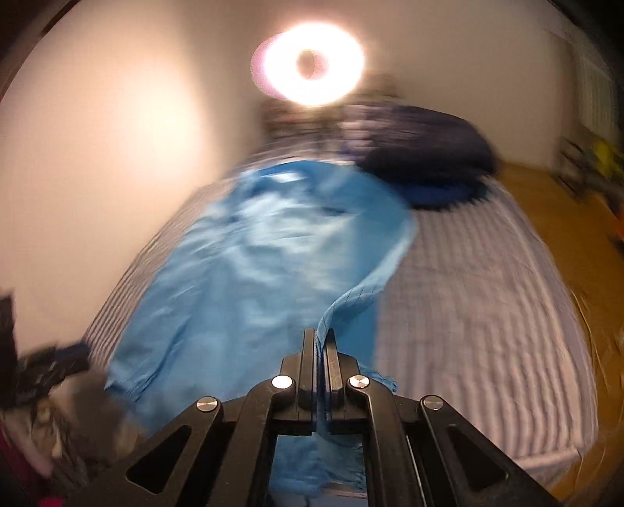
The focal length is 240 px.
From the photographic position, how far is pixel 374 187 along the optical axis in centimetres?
44.7

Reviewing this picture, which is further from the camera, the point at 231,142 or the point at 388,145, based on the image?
the point at 231,142

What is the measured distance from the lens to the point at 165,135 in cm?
64.6

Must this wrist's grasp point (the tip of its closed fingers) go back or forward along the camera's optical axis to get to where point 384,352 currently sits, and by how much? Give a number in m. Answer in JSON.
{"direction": "forward", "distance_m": 0.159}

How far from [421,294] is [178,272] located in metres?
0.481

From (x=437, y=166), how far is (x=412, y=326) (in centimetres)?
31.9

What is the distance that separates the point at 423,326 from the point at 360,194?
276mm

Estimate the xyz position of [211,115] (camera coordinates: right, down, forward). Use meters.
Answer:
(-0.428, -0.667, 0.852)

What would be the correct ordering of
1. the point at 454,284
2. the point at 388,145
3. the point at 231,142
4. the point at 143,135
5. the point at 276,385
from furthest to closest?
the point at 231,142
the point at 143,135
the point at 388,145
the point at 454,284
the point at 276,385

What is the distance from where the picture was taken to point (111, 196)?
0.493 meters

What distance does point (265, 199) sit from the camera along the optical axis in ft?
2.049

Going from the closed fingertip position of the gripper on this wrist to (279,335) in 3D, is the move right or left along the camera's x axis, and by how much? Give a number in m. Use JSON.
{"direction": "left", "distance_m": 0.042}

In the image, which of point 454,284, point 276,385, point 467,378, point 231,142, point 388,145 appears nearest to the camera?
point 276,385

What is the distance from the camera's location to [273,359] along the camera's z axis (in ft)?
0.983

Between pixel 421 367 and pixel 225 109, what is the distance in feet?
4.056

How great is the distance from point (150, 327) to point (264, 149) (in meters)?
1.022

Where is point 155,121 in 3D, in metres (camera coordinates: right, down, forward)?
(-0.519, -0.494, 0.591)

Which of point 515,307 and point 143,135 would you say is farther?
point 143,135

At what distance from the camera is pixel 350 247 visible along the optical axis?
1.286ft

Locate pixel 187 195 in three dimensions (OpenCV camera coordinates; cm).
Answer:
(-45.3, -26.9, 80.2)

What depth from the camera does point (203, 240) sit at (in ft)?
1.790

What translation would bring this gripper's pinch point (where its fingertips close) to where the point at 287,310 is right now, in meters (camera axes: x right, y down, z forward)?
(-0.033, 0.028, 0.232)

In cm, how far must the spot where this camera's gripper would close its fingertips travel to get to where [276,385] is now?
5.2

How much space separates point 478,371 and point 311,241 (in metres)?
0.363

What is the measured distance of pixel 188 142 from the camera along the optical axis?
2.491ft

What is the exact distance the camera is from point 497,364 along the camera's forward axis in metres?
0.227

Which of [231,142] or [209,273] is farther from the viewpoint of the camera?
[231,142]
